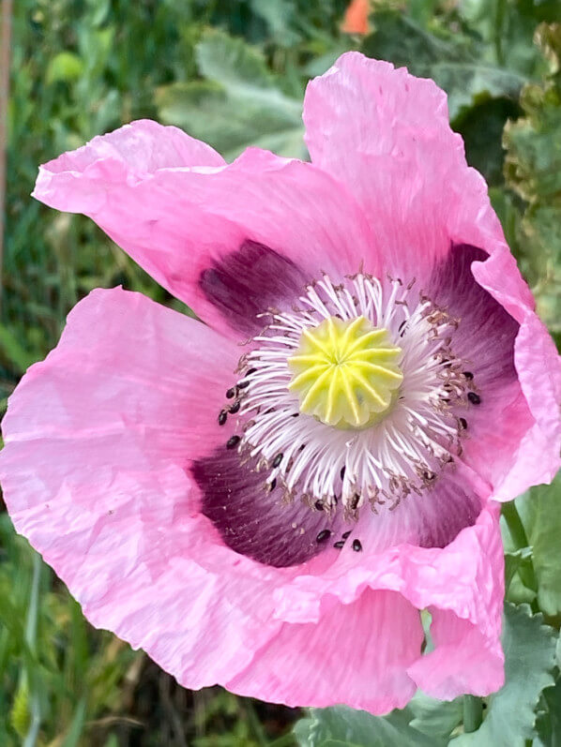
**Question:** What is the direct line distance between the ring of stamens @ column 376, row 443 and the yellow stigma disc @ column 346, row 372? Round it.
**Answer:** 0.02 m.

**Question:** How far away from the viewer does the point at column 54, row 485 sit? Round it.
**Answer:** 0.24 m.

**Question:** Looking at this photo, what's the depth of the point at column 150, row 155? Round it.
**Answer:** 0.24 m.

**Question:** Am I right that the point at column 237, row 418 is closer to the camera than the point at column 382, row 635, or not?
**Answer:** No.

**Question:** Give the depth of the yellow stigma disc @ column 346, row 372 relative to the camera. Round it.
**Answer:** 0.25 m.

**Question:** Camera-to-ring of stamens @ column 376, row 443 range? Round it.
**Answer:** 0.26 m.

